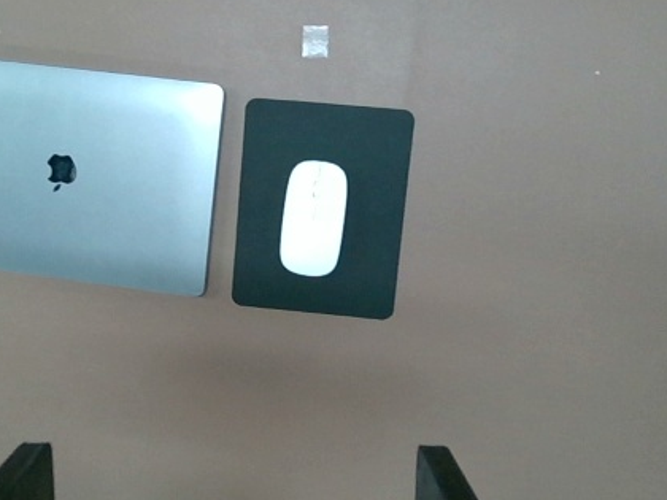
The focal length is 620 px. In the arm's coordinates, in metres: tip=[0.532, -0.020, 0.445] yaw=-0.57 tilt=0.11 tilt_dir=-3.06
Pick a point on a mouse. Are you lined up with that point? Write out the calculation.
Mouse: at (313, 219)
Going straight down, the gripper lands at: (306, 219)
Gap right in the image ≈ 0.007 m
Gap up in the image ≈ 0.000 m
Image right, in the arm's axes = (cos(yaw), sin(yaw)) = (cos(-0.57), sin(-0.57)) = (0.842, -0.540)
Image up, in the arm's axes = (-sin(yaw), cos(yaw)) = (0.540, 0.842)
Move = gap right × image right + gap up × image up = 0.007 × (0.842, -0.540) + 0.000 × (0.540, 0.842) = (0.006, -0.004) m
Target = tip + move = (0.532, -0.020) + (0.006, -0.004) = (0.538, -0.024) m
Length of the move = √(0.006² + (-0.004)²) = 0.007 m
Lined up (within 0.02 m)? 0.007 < 0.02, so yes
